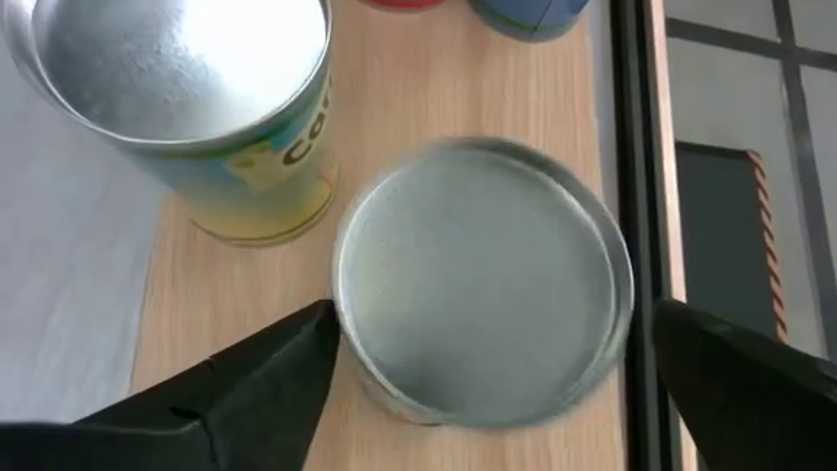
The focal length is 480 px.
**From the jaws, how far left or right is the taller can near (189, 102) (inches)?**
That's 3in to the left.

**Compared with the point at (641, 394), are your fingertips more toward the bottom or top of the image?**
The fingertips are nearer the top of the image than the point at (641, 394).

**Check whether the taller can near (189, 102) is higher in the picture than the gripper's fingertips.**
Yes.

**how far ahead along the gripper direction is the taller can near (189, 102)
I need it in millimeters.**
Approximately 12mm.

